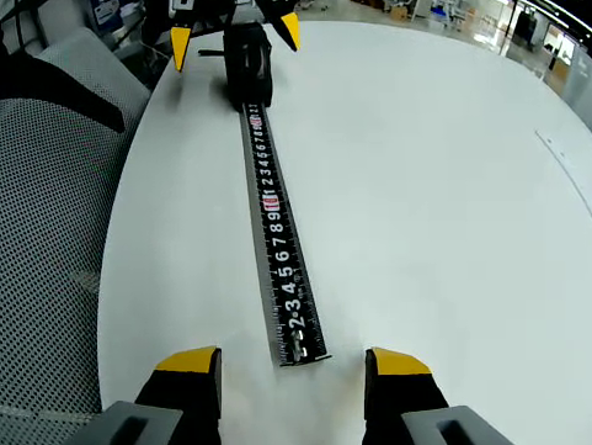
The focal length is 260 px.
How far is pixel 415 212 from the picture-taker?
0.589 ft

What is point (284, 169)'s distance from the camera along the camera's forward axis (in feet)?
0.657

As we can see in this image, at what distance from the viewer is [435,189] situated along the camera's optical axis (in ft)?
0.627

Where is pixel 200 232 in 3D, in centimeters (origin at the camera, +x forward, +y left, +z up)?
(17.1, 6.6, -0.7)

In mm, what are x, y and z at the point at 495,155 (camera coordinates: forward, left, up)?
(218, -220, 73)

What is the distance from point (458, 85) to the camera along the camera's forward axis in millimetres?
297

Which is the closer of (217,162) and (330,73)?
(217,162)

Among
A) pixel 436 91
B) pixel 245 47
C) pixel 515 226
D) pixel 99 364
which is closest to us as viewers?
pixel 99 364

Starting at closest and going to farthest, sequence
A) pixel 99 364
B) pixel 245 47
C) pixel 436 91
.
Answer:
1. pixel 99 364
2. pixel 245 47
3. pixel 436 91

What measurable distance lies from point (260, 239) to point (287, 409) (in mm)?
105

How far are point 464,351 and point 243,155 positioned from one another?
0.221 meters

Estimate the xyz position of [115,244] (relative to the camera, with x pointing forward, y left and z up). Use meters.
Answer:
(0.165, 0.139, -0.017)

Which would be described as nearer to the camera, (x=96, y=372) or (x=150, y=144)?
(x=96, y=372)

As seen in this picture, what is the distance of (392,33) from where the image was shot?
413 millimetres

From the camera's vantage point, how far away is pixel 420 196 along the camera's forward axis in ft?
0.614

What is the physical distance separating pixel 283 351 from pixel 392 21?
414.8 centimetres

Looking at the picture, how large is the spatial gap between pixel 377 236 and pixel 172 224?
5.68 inches

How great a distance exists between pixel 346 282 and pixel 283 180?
0.291 feet

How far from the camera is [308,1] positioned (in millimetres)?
2998

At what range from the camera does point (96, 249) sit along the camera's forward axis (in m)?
0.186

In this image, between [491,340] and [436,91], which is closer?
[491,340]

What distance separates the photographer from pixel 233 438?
104 mm

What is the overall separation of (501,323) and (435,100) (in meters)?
0.261
